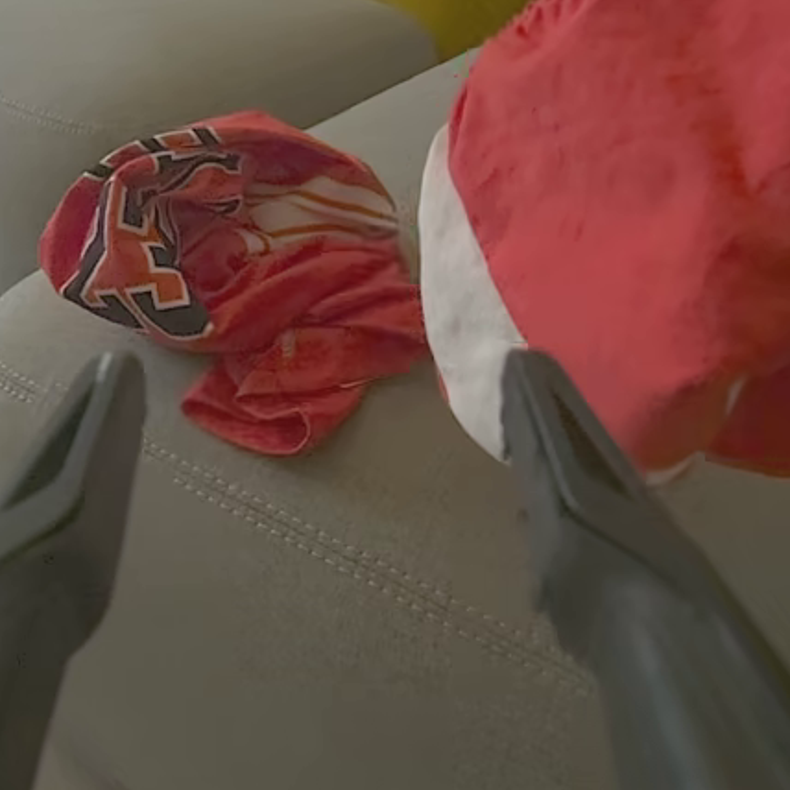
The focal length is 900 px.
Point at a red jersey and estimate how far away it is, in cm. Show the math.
Position in the image: (233, 261)
Opposite edges: (122, 146), (375, 381)
Span in pixels = √((375 - 122)² + (381 - 146)²) = 345 px
True span ≈ 16.5 cm
Distance from the camera = focal length × true span / span in pixels = 900 × 16.5 / 345 = 43.0 cm
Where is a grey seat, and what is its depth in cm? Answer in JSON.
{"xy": [314, 632], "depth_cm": 37.9}
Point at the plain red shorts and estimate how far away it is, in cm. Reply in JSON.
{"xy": [741, 152], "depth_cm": 16.9}
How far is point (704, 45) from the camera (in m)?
0.185
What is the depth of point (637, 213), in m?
0.183
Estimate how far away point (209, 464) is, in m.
0.418
